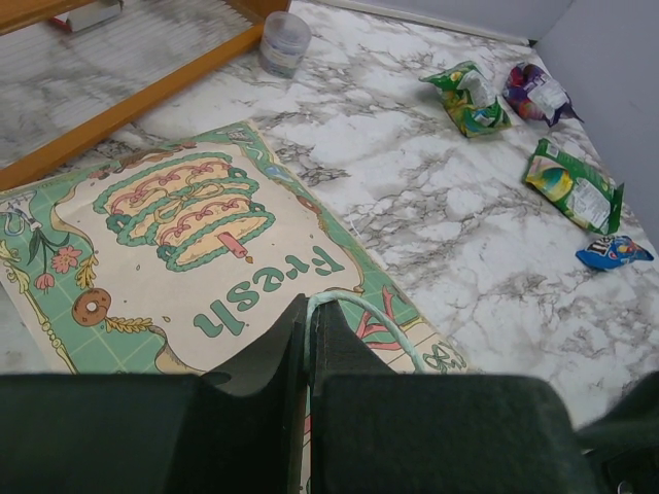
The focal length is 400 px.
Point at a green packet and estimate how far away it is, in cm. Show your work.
Position in the image: (578, 189)
Edge pixels: (528, 161), (620, 216)
Size in pixels = √((620 − 528)² + (216 − 161)²) = 107 px
Real size ≈ 16.2 cm
Distance from the camera = focal length × real size / size in pixels = 400 × 16.2 / 107 = 60.6 cm
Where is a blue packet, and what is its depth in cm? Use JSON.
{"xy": [610, 252], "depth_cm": 57.8}
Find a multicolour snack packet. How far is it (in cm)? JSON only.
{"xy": [536, 97], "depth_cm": 66.7}
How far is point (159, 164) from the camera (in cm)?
25.7
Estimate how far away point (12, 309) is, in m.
0.30
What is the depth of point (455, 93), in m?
0.60
